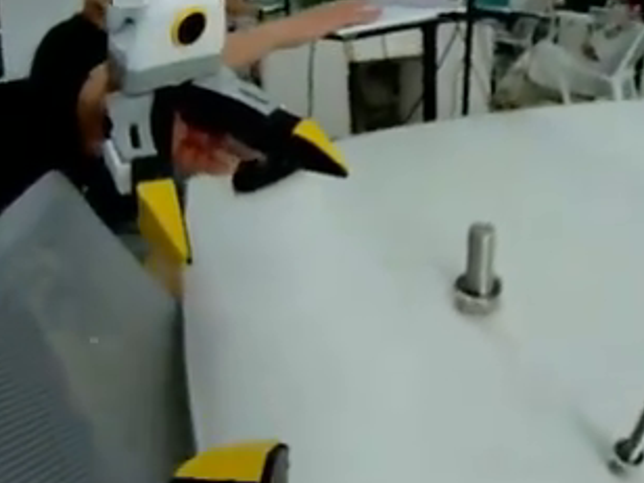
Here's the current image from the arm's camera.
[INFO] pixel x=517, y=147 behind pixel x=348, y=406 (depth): 12.0 inches
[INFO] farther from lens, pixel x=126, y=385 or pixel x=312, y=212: pixel x=312, y=212
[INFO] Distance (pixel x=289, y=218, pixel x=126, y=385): 10.2 inches
